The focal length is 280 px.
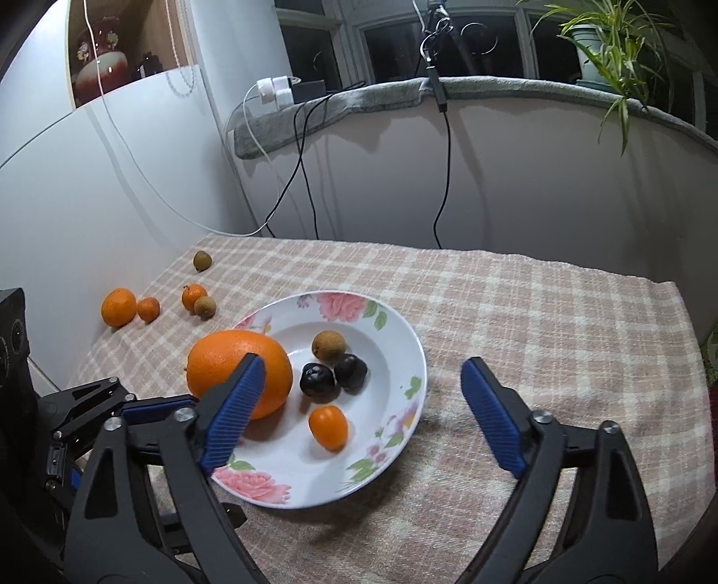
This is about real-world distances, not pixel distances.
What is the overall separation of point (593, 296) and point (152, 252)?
2.246ft

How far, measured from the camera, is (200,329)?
290 mm

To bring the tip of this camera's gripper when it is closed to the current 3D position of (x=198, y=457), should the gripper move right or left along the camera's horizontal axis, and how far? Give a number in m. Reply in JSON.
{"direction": "left", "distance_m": 0.045}

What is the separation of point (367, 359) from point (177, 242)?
1.640 ft

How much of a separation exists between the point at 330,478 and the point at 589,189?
0.451 meters

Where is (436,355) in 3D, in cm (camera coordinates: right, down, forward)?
(5.9, 5.5, 20.3)

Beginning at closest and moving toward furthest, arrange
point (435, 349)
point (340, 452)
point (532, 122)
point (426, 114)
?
1. point (340, 452)
2. point (435, 349)
3. point (532, 122)
4. point (426, 114)

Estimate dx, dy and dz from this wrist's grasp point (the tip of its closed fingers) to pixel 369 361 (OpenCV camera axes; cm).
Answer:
(0.5, 2.1, 6.8)

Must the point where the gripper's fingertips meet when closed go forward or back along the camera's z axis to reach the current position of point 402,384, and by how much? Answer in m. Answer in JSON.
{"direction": "forward", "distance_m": 0.034}

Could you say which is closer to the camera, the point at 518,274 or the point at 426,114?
the point at 518,274

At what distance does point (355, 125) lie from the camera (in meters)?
0.395

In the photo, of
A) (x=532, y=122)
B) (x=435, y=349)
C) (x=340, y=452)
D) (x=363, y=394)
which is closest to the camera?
(x=340, y=452)

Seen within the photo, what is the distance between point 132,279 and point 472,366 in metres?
0.566

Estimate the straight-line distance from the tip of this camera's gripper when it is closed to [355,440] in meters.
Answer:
0.063

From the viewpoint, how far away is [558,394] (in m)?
0.145

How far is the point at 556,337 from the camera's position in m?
0.181

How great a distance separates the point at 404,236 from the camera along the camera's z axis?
49.5 centimetres

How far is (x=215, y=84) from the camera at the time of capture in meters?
0.445

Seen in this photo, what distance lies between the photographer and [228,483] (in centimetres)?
11.7

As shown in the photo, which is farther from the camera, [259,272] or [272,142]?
[272,142]

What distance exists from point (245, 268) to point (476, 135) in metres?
0.378

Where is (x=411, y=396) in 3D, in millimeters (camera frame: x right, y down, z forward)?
(29, 66, 150)

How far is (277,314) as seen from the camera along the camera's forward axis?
0.784 ft

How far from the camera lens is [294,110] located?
0.412 metres

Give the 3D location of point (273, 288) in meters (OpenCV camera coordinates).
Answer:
(-0.103, 0.006, 0.319)

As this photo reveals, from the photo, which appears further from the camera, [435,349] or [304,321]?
[304,321]

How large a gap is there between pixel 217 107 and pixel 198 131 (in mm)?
77
